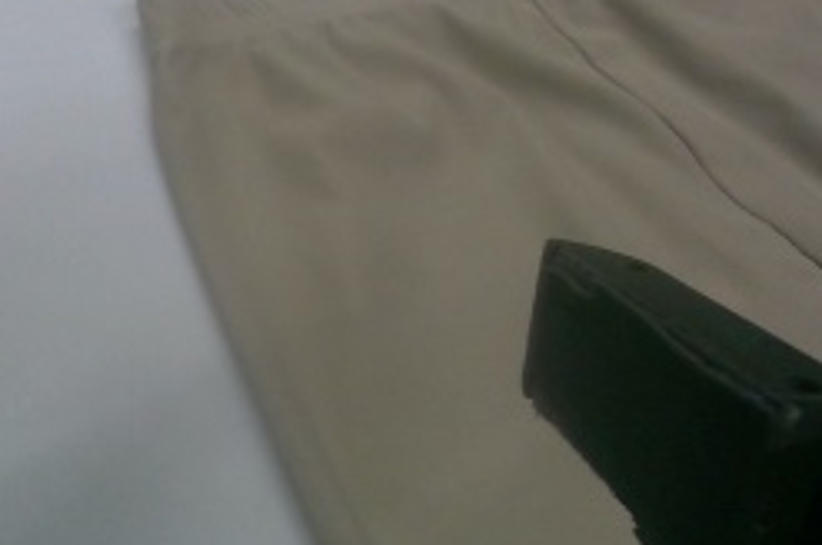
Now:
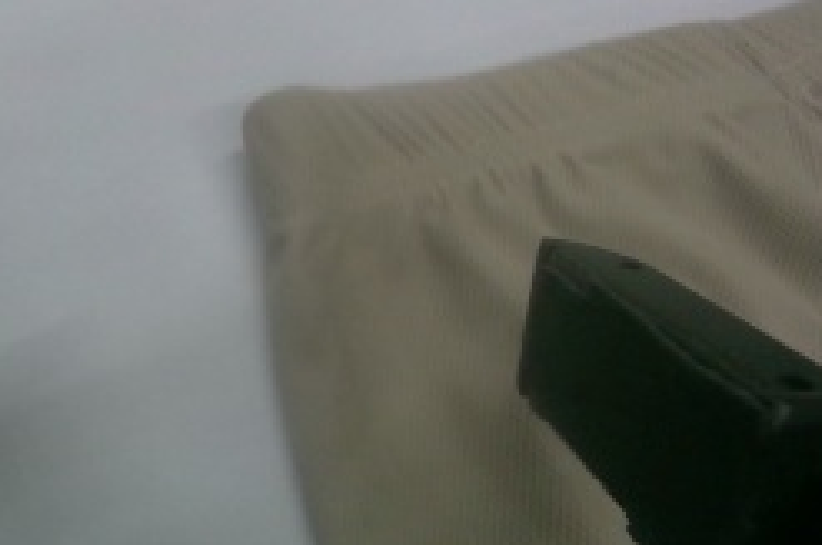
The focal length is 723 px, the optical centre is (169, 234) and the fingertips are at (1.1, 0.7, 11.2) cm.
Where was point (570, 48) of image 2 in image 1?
out of view
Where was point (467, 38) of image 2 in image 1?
out of view
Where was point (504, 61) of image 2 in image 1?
out of view
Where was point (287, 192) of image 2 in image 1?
[160, 28]
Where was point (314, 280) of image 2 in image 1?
[180, 82]
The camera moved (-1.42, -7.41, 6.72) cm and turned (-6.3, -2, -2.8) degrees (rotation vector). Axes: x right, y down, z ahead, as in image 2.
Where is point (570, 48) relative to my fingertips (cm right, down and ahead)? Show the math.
In image 1: out of view, so can't triangulate
Depth by eye ≈ 16.7 cm
Right of the camera = (x − centre x) × depth / focal length = (570 − 169) × 16.7 / 723 = 9.3 cm
Down from the camera = (y − centre y) × depth / focal length = (48 − 234) × 16.7 / 723 = -4.3 cm
From the fingertips = (right, down, depth) − fingertips = (9.3, -4.3, 16.7) − (1.1, 0.7, 11.2) = (8.2, -5.0, 5.5) cm
Between the fingers? no
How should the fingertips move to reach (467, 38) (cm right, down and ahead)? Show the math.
In image 1: out of view, so can't triangulate
Depth by eye ≈ 16.6 cm
Right of the camera = (x − centre x) × depth / focal length = (467 − 169) × 16.6 / 723 = 6.8 cm
Down from the camera = (y − centre y) × depth / focal length = (38 − 234) × 16.6 / 723 = -4.5 cm
From the fingertips = (right, down, depth) − fingertips = (6.8, -4.5, 16.6) − (1.1, 0.7, 11.2) = (5.7, -5.2, 5.4) cm
Between the fingers? no
